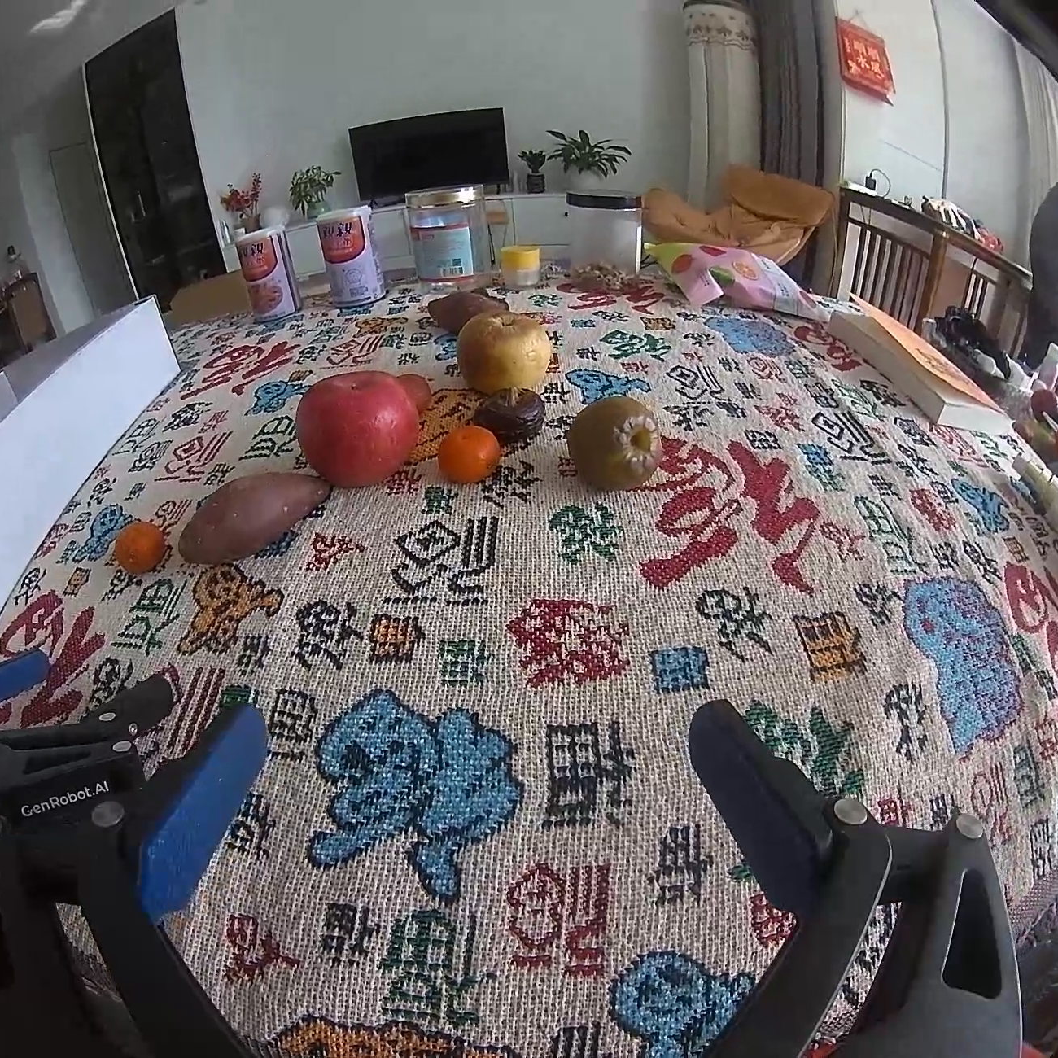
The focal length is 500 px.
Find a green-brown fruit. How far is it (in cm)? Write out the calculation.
Position in the image: (614, 439)
Edges: (600, 400), (629, 487)
Size in the image = √((629 - 600)² + (487 - 400)²) = 92 px
Real size ≈ 4.5 cm
Depth = focal length · real size / size in the image = 500 · 4.5 / 92 = 24.5 cm
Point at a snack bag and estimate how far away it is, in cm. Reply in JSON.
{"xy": [709, 273], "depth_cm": 41.8}
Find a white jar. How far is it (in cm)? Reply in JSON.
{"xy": [605, 218], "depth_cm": 42.9}
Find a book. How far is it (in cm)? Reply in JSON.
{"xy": [880, 339], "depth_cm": 34.0}
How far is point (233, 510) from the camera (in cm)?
22.2
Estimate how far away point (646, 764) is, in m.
0.155
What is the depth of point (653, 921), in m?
0.117
